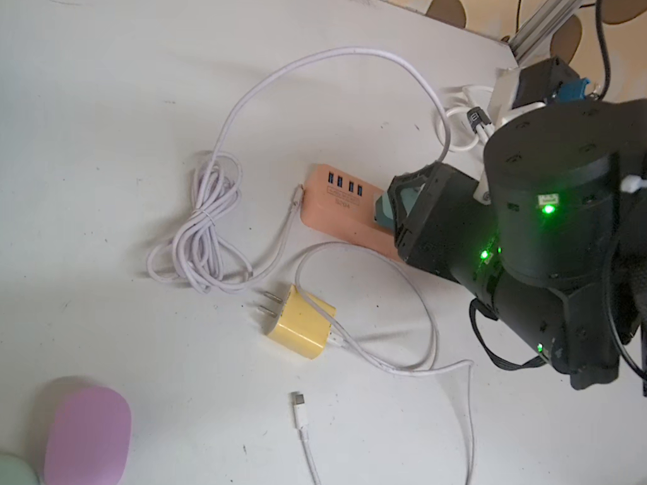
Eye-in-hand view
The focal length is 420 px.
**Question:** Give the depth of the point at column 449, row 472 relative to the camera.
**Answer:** 34.8 centimetres

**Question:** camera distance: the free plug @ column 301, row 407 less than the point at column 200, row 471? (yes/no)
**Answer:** no

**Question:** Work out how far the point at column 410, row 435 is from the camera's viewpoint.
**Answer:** 34.7 centimetres

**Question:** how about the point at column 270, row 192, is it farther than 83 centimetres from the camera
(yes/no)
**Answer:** no

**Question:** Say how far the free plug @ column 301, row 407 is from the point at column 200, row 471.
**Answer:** 8.2 centimetres

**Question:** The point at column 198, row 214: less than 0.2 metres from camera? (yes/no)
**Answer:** no

